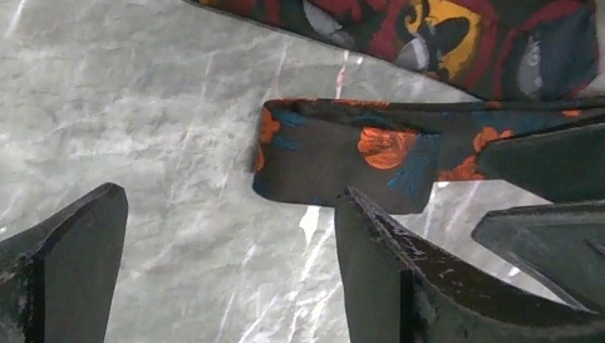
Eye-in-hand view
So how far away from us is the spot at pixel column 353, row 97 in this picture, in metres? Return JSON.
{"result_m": 0.259}
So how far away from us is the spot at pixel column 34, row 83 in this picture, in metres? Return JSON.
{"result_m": 0.182}
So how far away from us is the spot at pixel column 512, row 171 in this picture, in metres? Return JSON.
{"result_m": 0.249}
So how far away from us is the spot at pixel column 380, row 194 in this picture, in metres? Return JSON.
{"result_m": 0.223}
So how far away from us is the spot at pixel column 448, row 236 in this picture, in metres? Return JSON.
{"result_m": 0.330}
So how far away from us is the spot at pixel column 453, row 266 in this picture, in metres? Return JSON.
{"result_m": 0.094}
